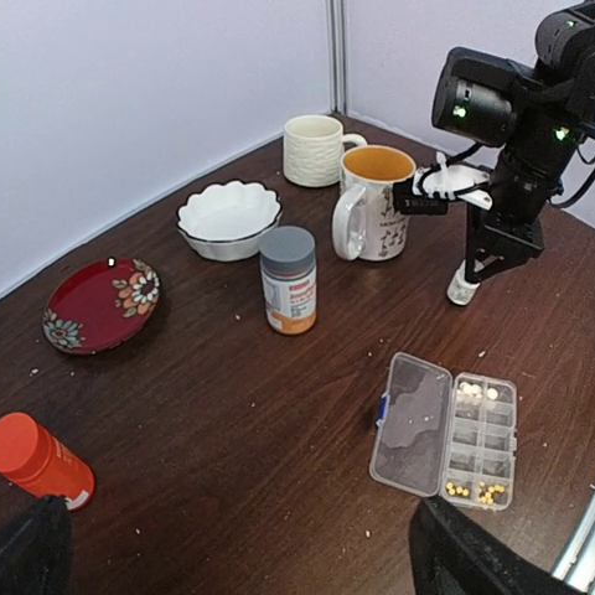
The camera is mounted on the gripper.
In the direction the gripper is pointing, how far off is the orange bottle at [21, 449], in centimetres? 14.1 cm
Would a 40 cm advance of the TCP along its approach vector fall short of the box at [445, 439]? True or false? False
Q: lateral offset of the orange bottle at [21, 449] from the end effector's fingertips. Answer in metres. Left by 0.165 m
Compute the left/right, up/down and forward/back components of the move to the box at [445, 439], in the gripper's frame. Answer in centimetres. Right by 18.1 cm, then down by 15.2 cm, then forward by 19.1 cm
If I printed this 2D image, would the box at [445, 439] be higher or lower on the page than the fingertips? Higher
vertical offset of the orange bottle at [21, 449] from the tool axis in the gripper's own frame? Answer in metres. Down by 0.120 m
